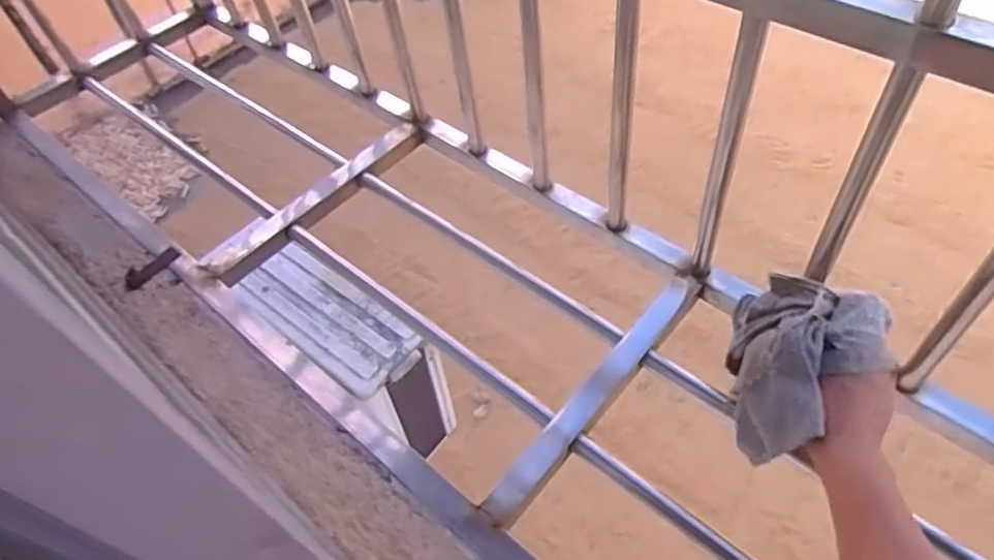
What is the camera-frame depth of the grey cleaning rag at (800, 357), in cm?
52.9
